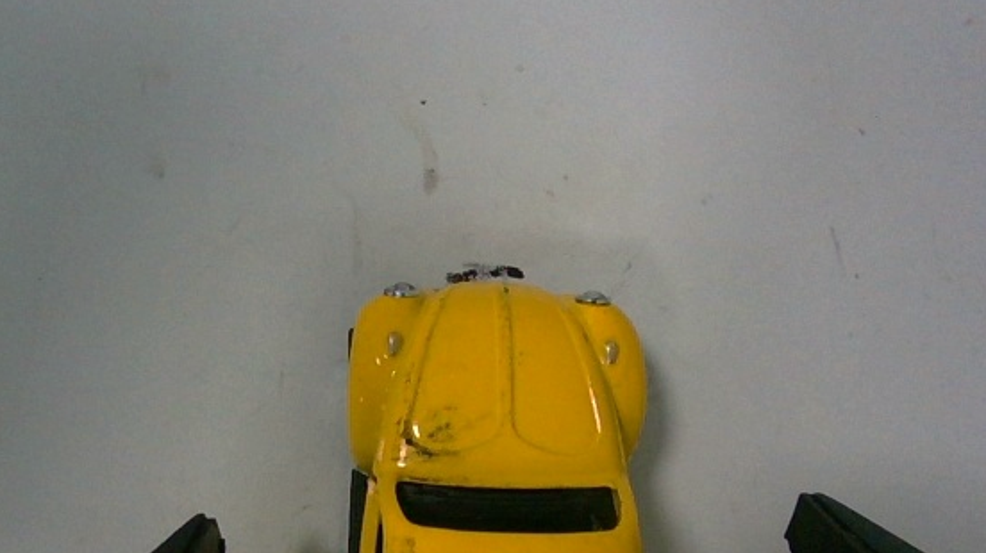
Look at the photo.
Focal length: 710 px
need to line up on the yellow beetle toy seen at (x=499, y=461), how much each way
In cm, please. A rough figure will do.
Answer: right 0, then up 1
